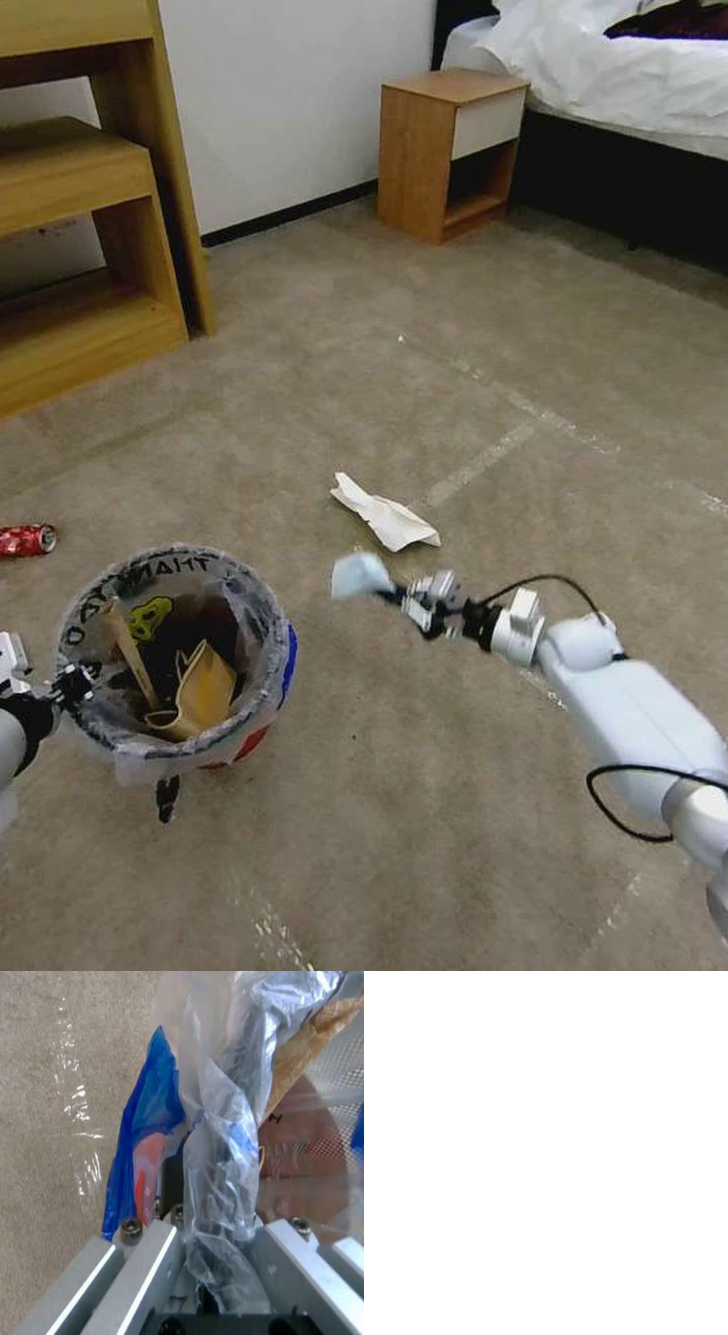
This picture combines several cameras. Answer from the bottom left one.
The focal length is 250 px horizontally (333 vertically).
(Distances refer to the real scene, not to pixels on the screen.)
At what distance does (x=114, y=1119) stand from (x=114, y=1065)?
0.259 ft

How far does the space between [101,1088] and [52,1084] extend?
0.256 ft

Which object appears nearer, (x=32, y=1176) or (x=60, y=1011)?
(x=32, y=1176)

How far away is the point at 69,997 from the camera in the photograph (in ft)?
1.419

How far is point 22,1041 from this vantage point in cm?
38.3

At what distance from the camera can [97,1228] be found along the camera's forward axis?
385 mm

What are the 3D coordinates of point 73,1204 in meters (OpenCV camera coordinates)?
(-0.167, 0.059, 0.375)

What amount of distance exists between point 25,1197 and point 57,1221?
0.051m

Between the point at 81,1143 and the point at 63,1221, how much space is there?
3.76 inches

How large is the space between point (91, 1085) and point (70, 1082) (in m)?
0.033

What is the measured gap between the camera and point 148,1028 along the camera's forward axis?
495 mm

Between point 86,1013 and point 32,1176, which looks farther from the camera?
point 86,1013

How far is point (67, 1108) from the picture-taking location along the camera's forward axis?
0.396 m

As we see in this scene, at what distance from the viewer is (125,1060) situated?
0.460m

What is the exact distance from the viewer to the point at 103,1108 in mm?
423

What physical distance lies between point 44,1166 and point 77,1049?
16.2cm

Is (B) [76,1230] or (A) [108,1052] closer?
(B) [76,1230]

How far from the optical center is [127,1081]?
0.454 metres

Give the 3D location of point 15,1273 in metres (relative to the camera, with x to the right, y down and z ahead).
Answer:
(-0.227, 0.124, 0.326)

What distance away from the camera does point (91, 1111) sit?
0.413 m

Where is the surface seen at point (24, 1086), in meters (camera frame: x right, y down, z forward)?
(-0.244, -0.077, 0.373)
